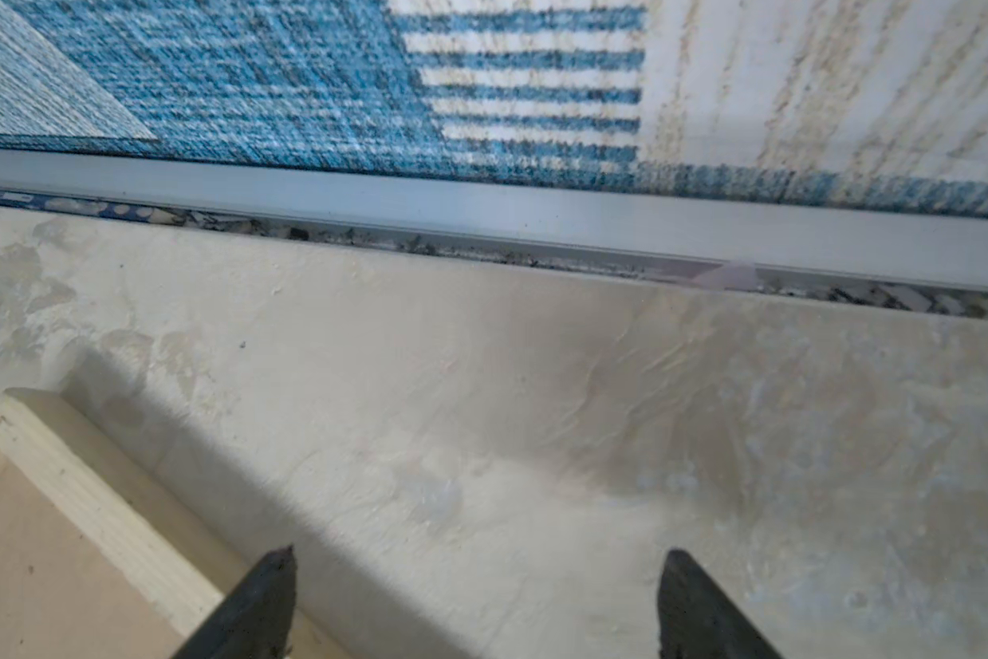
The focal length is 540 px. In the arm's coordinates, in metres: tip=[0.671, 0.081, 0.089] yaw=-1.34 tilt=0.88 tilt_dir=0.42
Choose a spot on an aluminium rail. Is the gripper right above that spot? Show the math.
Aluminium rail: pixel (464, 208)
Where the gripper would land: (519, 565)
Offset right in the picture ≈ -0.017 m
Offset up in the picture ≈ 0.114 m
Picture right, in the arm's axes = (cos(yaw), sin(yaw)) = (cos(-1.34), sin(-1.34)) = (0.229, -0.973)
Picture up, in the arm's axes = (-sin(yaw), cos(yaw)) = (0.973, 0.229)
Move = offset right × picture right + offset up × picture up = -0.017 × (0.229, -0.973) + 0.114 × (0.973, 0.229) = (0.107, 0.043) m
Target = tip + move = (0.671, 0.081) + (0.107, 0.043) = (0.778, 0.124) m
Length of the move = √(0.107² + 0.043²) = 0.115 m
Lined up (within 0.02 m)? 0.115 ≥ 0.02, so no
